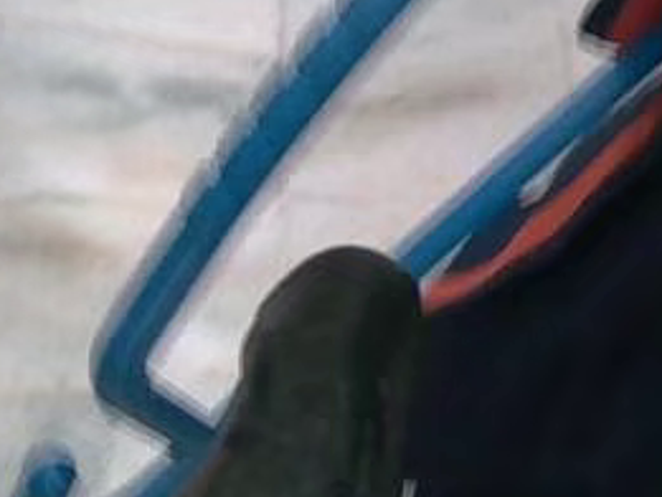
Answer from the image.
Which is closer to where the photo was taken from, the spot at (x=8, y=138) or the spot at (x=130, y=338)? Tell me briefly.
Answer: Closer: the spot at (x=130, y=338)
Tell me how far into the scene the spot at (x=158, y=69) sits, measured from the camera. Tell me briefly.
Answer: Roughly 42.5 in from the viewpoint.
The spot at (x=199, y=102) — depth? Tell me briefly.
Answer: Estimated at 41.6 in.
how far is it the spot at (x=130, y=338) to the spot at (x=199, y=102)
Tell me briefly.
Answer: Close to 35.0 in.
